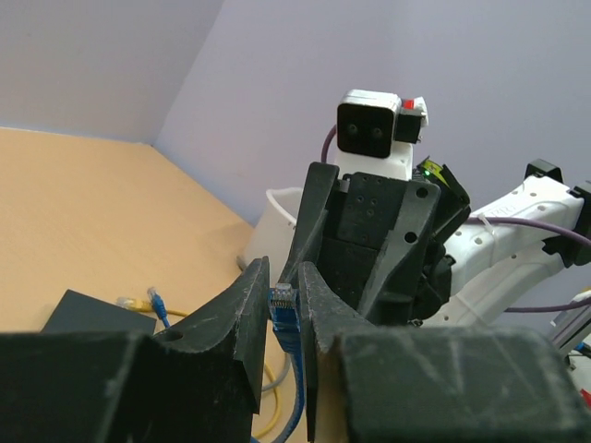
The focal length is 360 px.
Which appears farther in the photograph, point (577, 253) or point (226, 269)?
point (226, 269)

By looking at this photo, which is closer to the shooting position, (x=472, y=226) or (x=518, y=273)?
(x=472, y=226)

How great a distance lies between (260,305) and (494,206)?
38.1 centimetres

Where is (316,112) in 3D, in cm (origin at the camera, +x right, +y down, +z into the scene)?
(4.2, -26.3, 82.8)

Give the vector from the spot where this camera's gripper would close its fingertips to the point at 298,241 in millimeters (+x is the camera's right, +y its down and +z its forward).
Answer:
(6, -7, 72)

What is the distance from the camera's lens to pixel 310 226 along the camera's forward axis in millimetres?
230

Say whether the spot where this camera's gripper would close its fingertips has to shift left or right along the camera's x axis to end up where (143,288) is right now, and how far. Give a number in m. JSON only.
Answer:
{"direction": "left", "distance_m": 0.201}

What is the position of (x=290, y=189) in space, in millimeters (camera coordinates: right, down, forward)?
(-16, -80, 783)

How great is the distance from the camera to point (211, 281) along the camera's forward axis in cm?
58.7

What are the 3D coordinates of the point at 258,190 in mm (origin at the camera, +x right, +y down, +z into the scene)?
(-100, -90, 903)

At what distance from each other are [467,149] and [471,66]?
0.163 metres

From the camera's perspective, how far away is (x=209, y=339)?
0.070m

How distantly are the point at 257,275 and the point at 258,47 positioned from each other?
852 mm

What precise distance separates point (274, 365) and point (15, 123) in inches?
24.49

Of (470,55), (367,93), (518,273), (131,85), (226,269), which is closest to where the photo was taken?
(367,93)

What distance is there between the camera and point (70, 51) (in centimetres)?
63.6

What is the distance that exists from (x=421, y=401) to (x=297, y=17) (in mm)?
916

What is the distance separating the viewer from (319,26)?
79.5 cm

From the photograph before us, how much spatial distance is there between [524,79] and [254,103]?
0.571 meters

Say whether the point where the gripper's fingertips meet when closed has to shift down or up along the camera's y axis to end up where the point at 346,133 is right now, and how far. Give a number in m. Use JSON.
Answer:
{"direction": "up", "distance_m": 0.086}

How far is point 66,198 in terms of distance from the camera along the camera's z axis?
1.803ft

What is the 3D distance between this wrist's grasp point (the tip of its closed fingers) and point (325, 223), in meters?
0.108

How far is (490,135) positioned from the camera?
724 millimetres

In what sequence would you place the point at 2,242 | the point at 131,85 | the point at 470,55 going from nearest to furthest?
the point at 2,242 < the point at 470,55 < the point at 131,85

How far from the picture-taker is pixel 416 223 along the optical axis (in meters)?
0.225

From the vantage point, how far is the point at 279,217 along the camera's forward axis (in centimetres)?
62.0

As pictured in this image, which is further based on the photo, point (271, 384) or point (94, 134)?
point (94, 134)
